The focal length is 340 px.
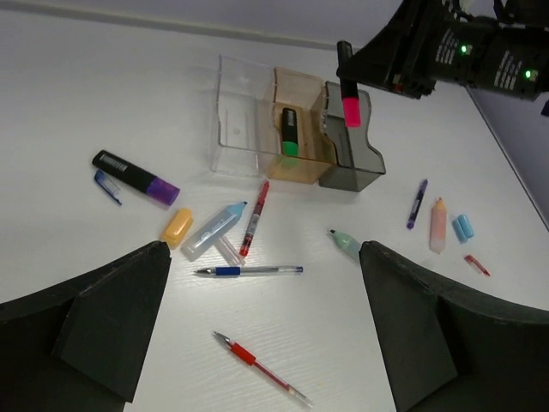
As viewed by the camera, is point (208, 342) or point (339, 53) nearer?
point (208, 342)

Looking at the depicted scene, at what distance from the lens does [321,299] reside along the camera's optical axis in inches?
16.88

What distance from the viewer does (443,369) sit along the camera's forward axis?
7.6 centimetres

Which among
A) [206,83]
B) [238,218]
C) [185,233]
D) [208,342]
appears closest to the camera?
[208,342]

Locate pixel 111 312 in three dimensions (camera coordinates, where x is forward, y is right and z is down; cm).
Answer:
(9.8, -4.9, 3.0)

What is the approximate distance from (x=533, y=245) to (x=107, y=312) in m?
0.754

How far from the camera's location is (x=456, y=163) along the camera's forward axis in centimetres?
65.4

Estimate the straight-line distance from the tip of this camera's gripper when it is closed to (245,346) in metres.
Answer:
0.261

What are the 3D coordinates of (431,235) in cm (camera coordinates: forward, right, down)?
(54.4, 25.1, 4.0)

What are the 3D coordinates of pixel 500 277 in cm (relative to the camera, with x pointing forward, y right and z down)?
(56.0, 37.7, 11.3)

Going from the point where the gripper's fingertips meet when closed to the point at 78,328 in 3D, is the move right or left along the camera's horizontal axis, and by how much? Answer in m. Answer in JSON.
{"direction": "left", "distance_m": 0.043}

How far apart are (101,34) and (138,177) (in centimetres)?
25.8

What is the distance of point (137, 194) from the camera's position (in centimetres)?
40.4

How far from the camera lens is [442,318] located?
0.250ft

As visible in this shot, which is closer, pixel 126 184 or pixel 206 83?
pixel 126 184

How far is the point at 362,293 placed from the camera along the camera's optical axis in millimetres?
454

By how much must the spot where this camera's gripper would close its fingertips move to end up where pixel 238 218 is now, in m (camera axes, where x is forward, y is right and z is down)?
(0.279, -0.043, -0.006)

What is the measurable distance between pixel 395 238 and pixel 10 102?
543 mm

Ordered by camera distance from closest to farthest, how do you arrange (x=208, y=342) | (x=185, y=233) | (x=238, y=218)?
(x=208, y=342) → (x=185, y=233) → (x=238, y=218)

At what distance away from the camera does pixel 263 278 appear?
414 mm

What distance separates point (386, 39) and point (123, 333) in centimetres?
36.6

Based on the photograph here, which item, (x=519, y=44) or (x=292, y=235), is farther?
(x=292, y=235)

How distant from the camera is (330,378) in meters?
0.389

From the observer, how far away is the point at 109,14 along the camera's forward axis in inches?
20.84

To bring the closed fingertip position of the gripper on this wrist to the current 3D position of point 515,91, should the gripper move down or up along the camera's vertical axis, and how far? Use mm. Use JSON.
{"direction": "up", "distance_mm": 120}

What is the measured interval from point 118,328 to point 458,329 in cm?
9.3

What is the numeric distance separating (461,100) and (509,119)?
0.125m
